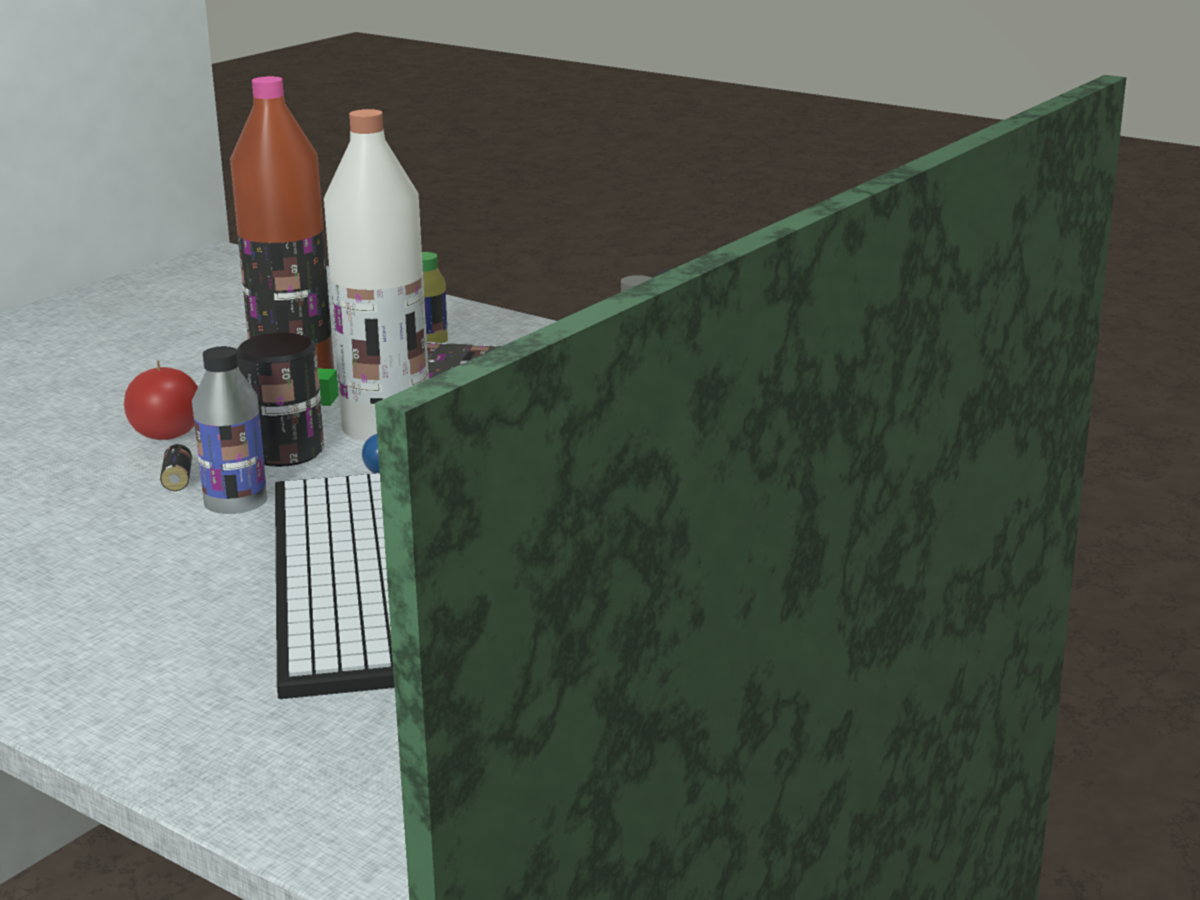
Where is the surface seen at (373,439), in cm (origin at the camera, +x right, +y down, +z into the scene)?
(-20.8, -1.0, 161.0)

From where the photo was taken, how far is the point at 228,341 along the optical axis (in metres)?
1.97

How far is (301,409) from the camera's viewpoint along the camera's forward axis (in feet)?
5.35

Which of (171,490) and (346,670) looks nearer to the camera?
(346,670)

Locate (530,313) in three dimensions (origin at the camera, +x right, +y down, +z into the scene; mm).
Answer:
(-170, -334, 4291)

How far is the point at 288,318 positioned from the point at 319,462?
8.73 inches

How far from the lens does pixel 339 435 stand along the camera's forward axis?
1715mm

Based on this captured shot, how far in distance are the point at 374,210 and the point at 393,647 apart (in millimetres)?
768

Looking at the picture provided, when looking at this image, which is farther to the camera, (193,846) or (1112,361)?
(1112,361)

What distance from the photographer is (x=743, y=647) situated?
1197 mm

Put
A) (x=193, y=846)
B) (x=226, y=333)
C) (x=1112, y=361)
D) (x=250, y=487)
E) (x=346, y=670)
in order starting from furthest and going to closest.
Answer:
(x=1112, y=361), (x=226, y=333), (x=250, y=487), (x=346, y=670), (x=193, y=846)

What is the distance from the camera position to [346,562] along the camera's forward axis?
4.692 ft

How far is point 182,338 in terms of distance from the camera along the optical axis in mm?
1976

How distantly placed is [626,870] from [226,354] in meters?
0.62

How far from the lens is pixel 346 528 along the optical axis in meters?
1.49

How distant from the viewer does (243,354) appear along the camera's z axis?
161.5 centimetres

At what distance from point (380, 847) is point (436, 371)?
0.80 m

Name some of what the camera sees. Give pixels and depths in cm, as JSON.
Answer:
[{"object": "bottle", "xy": [374, 276], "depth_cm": 163.1}]
